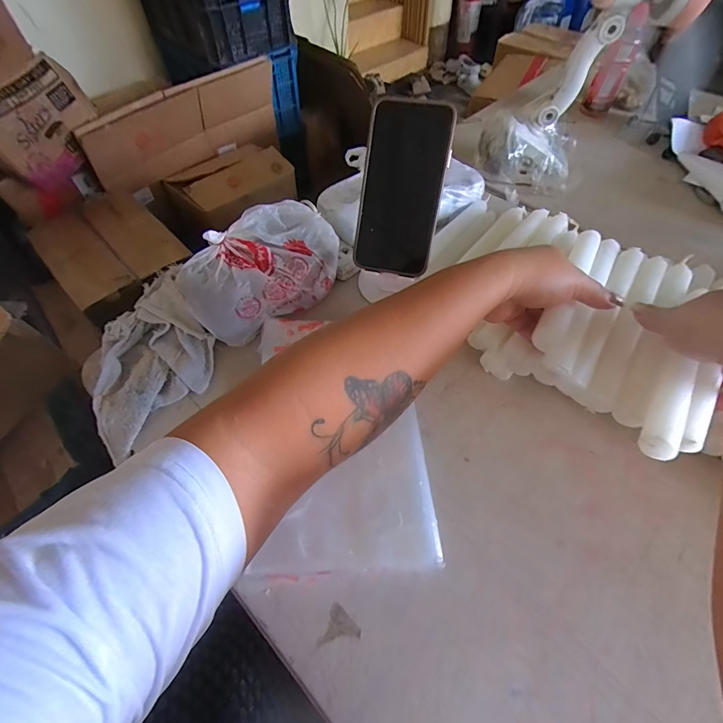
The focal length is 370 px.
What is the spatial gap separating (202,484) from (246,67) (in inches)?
71.68

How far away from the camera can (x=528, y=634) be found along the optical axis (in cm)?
27.2

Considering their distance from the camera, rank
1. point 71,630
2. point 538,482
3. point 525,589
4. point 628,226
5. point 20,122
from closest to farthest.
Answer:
point 71,630, point 525,589, point 538,482, point 628,226, point 20,122

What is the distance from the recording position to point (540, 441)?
355 millimetres

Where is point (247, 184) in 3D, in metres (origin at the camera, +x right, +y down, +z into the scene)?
(-0.415, -0.642, 1.347)

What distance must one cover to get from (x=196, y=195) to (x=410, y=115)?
1105 mm

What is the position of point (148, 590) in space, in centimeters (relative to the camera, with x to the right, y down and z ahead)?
(-8.8, 9.5, 15.3)

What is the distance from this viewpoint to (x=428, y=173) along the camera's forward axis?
37.0 centimetres

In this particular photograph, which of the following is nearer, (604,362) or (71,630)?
(71,630)

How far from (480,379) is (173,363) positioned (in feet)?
1.08

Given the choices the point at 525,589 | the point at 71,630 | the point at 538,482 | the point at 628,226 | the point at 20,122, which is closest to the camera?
the point at 71,630

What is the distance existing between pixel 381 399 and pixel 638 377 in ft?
0.75

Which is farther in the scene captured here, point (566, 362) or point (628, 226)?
point (628, 226)

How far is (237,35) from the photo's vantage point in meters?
1.40

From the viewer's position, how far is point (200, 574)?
167mm

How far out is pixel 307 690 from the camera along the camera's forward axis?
0.26 metres

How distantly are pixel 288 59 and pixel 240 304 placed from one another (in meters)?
1.74

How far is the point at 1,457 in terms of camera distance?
58.0cm

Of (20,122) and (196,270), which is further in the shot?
(20,122)

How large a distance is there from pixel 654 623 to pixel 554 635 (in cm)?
7.4

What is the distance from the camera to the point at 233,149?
1577mm

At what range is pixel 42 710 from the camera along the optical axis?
12.2 cm

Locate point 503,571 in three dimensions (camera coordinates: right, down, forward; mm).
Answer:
(114, 168, 297)
